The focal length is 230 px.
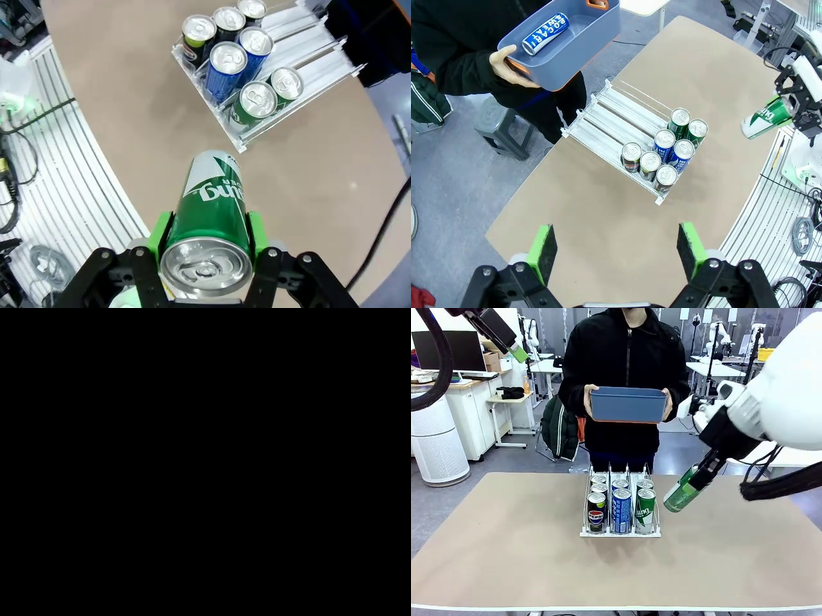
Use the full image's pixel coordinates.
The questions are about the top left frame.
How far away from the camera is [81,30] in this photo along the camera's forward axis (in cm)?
43.2

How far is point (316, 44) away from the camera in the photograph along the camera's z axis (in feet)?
1.496

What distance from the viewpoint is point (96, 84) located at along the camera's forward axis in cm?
42.4

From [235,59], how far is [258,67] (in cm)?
6.0

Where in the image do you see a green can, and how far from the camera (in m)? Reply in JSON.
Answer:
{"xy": [211, 193], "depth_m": 0.135}

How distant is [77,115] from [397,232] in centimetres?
91.7

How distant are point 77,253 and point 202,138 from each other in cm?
45.0

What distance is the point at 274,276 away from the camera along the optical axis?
0.087m

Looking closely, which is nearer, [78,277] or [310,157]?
[78,277]

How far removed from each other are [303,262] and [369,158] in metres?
0.496

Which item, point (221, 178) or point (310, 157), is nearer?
point (221, 178)

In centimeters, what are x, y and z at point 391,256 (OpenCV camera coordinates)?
(50.4, 25.9, 43.2)

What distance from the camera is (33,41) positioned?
50.61 inches

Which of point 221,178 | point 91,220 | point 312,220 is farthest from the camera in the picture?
point 91,220

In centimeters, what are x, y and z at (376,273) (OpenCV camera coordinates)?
(44.7, 29.5, 42.7)

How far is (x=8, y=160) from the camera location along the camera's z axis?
0.508 meters

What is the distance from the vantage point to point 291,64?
1.462 feet

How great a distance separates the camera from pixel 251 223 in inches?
5.01
